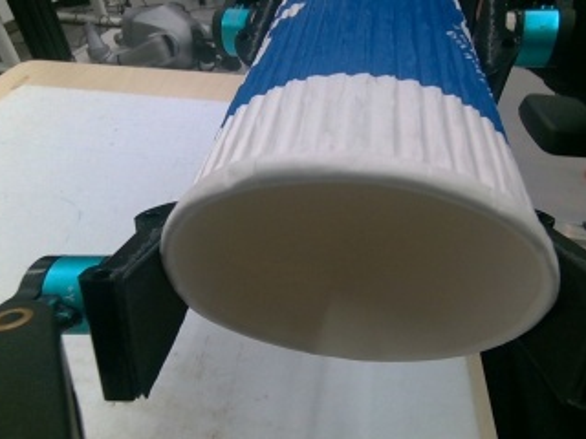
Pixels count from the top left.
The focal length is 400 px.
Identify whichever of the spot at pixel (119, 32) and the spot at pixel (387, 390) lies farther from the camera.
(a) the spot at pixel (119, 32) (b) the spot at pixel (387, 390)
(a) the spot at pixel (119, 32)
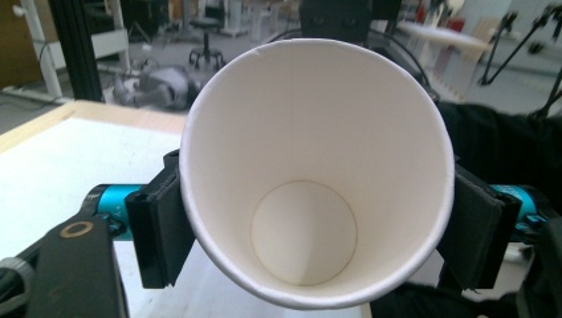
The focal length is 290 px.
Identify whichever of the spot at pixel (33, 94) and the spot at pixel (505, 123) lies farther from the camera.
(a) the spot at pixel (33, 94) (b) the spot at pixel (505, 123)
(a) the spot at pixel (33, 94)
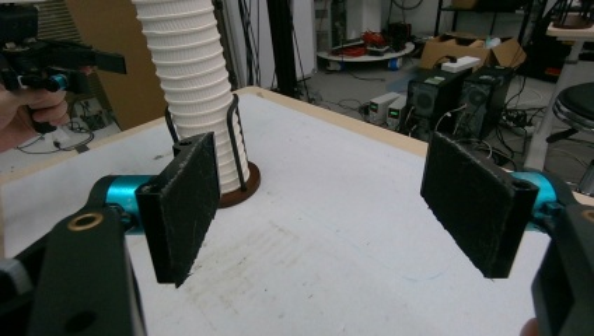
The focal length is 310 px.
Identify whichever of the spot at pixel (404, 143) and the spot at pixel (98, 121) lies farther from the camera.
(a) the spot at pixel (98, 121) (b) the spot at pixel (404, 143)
(a) the spot at pixel (98, 121)
